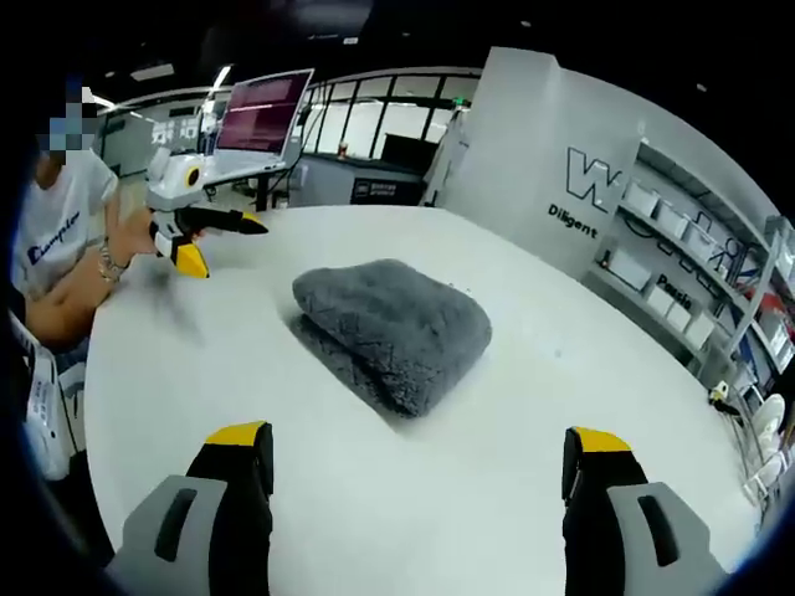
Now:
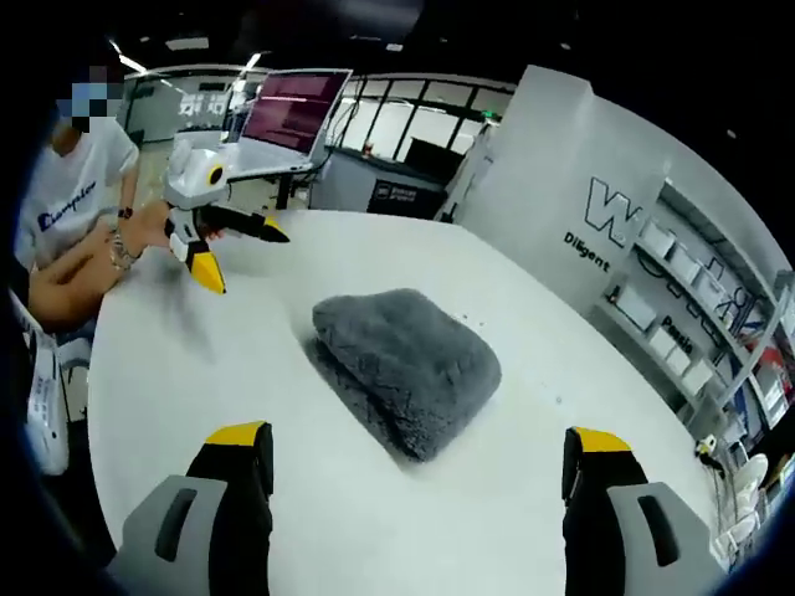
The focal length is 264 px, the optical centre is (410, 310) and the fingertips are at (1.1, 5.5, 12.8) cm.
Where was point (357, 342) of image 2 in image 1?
[335, 304]
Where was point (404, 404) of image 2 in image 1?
[387, 357]
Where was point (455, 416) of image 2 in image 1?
[444, 366]
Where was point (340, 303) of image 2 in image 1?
[319, 275]
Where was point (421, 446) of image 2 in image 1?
[411, 399]
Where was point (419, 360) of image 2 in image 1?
[401, 317]
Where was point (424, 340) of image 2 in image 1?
[405, 298]
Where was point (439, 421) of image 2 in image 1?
[427, 371]
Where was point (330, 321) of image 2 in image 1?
[309, 290]
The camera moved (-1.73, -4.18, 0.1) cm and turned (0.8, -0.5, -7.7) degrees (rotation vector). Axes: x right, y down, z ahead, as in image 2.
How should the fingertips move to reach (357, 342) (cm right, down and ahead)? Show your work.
Match in image 1: (335, 304)
Lens distortion: small
Without the rotation = (335, 304) rotated by (-0.8, 0.5, 7.7) degrees = (339, 298)
Parallax in y = 298 − 342 = -44 px
Pixels from centre = 298 − 310 = -12 px
Depth = (focal length × move down − pixels from centre × move ahead) / parallax = (264 × (-4.18) − (-12) × 0.1) / (-44) = (-1103.52 − (-1.2)) / (-44) = -1102.32 / (-44) = 25.1 cm
Right of the camera ≈ -5.2 cm
Down from the camera ≈ 3.0 cm
Offset = (right, down, depth) − fingertips = (-5.2, 3.0, 25.1) − (1.1, 5.5, 12.8) = (-6.3, -2.5, 12.3) cm
Is that point where the fingertips would close? no
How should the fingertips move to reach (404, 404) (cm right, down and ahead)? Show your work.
Match in image 1: (387, 357)
Lens distortion: too large to triangulate
Depth by eye ≈ 22.1 cm
Right of the camera ≈ -0.6 cm
Down from the camera ≈ 8.2 cm
Offset = (right, down, depth) − fingertips = (-0.6, 8.2, 22.1) − (1.1, 5.5, 12.8) = (-1.7, 2.7, 9.3) cm
Is that point where the fingertips would close? no
